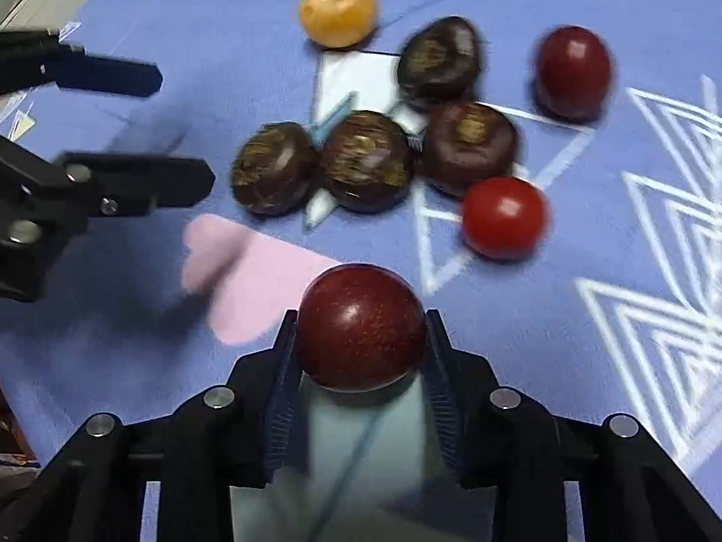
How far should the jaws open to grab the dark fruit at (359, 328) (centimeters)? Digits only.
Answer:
3.4
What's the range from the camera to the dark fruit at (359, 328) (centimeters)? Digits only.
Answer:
9.7
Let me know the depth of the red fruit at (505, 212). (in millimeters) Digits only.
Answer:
126
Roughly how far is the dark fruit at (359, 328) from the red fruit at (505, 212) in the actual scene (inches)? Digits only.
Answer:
2.4
